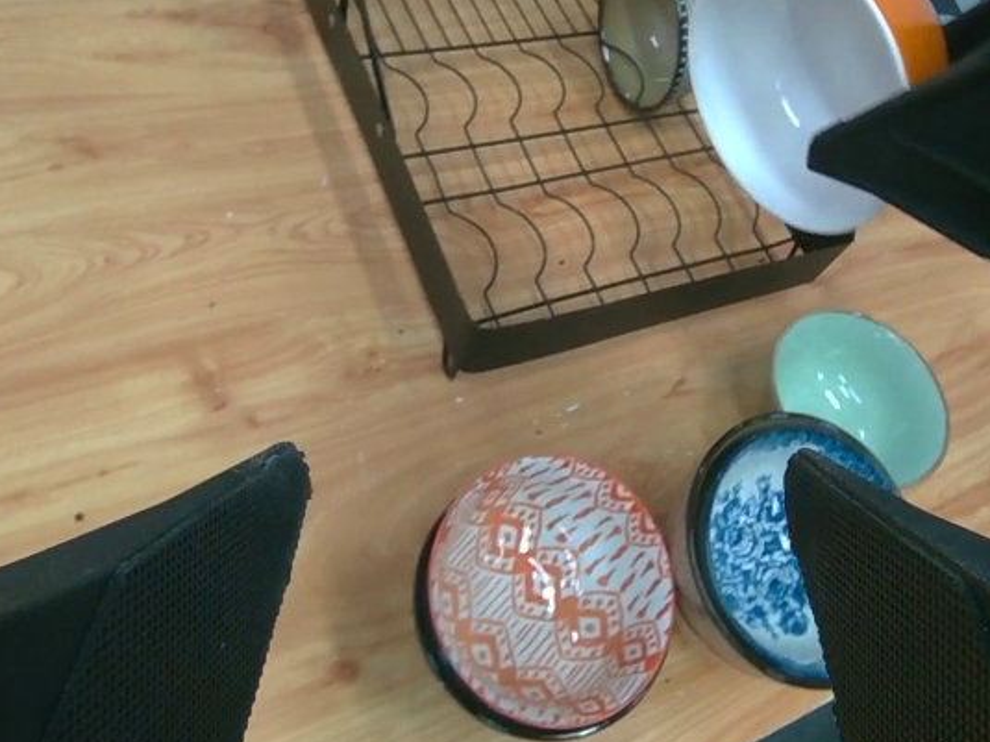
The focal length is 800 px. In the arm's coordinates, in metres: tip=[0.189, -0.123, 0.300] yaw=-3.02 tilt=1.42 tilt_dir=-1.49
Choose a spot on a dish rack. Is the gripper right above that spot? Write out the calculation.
Dish rack: pixel (583, 230)
Spot straight below the gripper: (395, 688)
Gap right in the picture ≈ 0.095 m
Gap up in the picture ≈ 0.304 m
Picture right, in the arm's axes = (cos(yaw), sin(yaw)) = (cos(-3.02), sin(-3.02)) = (-0.993, -0.121)
Picture up, in the arm's axes = (-sin(yaw), cos(yaw)) = (0.121, -0.993)
Move = gap right × picture right + gap up × picture up = 0.095 × (-0.993, -0.121) + 0.304 × (0.121, -0.993) = (-0.058, -0.313) m
Target = tip + move = (0.189, -0.123) + (-0.058, -0.313) = (0.131, -0.436) m
Distance to move = √((-0.058)² + (-0.313)²) = 0.318 m
Lined up (within 0.02 m)? 0.318 ≥ 0.02, so no
